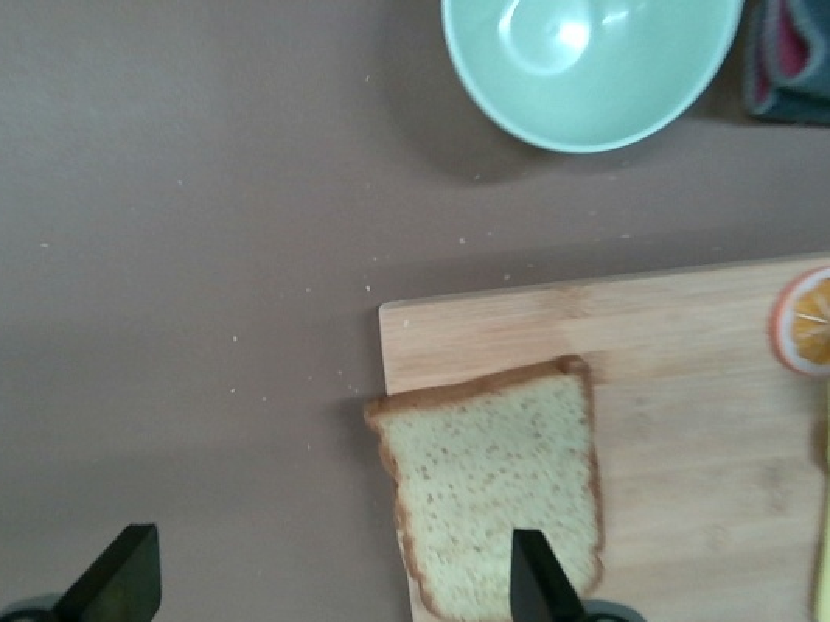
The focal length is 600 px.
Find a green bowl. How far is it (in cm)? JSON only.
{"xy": [582, 48], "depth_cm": 28.1}
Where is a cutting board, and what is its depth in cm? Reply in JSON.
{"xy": [709, 437], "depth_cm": 32.9}
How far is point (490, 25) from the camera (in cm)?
27.0
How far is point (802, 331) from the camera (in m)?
0.312
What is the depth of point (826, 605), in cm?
35.2
